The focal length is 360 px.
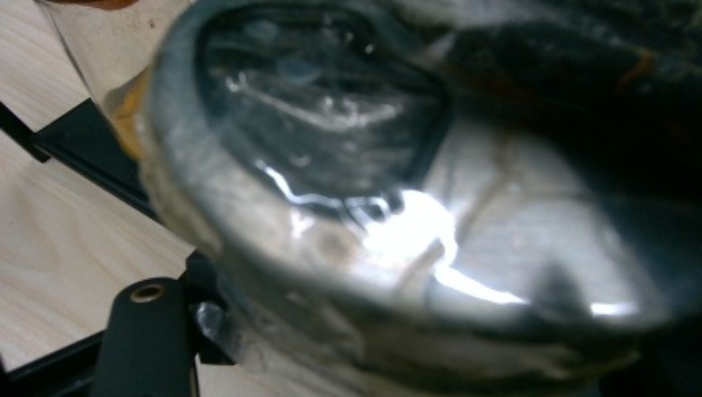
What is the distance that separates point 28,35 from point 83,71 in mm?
236

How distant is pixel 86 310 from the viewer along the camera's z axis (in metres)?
0.18

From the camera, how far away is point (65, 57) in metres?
0.30

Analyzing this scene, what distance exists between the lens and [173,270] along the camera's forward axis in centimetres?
18.9

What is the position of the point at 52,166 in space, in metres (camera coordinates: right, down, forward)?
(-0.191, -0.020, 0.229)

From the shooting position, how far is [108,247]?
196 millimetres

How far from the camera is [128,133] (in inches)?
7.46

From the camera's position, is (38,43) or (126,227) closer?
(126,227)

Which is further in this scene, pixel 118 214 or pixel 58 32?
pixel 118 214

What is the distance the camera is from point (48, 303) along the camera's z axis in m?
0.18

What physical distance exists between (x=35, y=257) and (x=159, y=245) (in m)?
0.06

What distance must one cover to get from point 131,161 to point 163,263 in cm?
7.0

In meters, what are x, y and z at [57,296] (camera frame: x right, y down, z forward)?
(-0.147, 0.050, 0.179)

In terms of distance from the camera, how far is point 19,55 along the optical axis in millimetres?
295

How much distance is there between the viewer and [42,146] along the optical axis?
21.9 centimetres

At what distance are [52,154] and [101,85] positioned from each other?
91mm

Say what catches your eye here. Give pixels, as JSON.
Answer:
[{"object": "upright jar", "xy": [365, 215]}]

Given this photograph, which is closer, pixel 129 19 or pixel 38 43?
pixel 129 19
